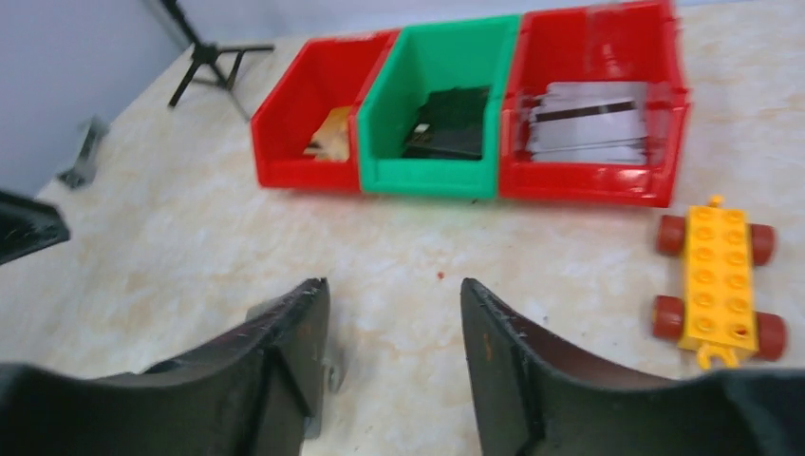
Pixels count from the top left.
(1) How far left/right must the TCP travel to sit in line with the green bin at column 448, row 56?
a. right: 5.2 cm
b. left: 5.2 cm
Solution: a. right: 5.2 cm
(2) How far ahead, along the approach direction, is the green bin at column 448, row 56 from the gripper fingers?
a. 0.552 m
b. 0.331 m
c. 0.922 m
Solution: b. 0.331 m
